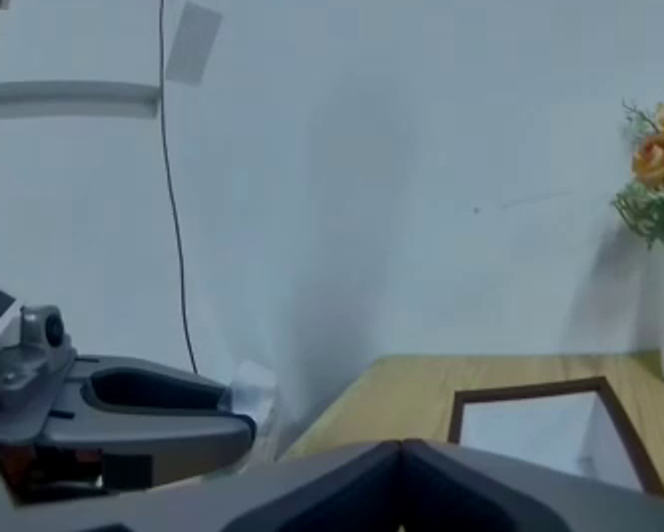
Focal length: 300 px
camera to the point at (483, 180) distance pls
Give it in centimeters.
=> The point at (483, 180) sits 36.8 centimeters from the camera.
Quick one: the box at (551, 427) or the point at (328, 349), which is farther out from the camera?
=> Between the point at (328, 349) and the box at (551, 427), the more distant from the lens is the point at (328, 349).
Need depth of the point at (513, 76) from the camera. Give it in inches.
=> From the viewpoint of this photo, the point at (513, 76) is 12.3 inches away.
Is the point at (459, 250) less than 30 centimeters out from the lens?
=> No
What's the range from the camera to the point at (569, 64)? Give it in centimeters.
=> The point at (569, 64) has a depth from the camera of 26.3 centimeters.
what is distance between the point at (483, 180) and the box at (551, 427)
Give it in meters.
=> From the point at (483, 180) to the box at (551, 427) it is 0.315 meters.
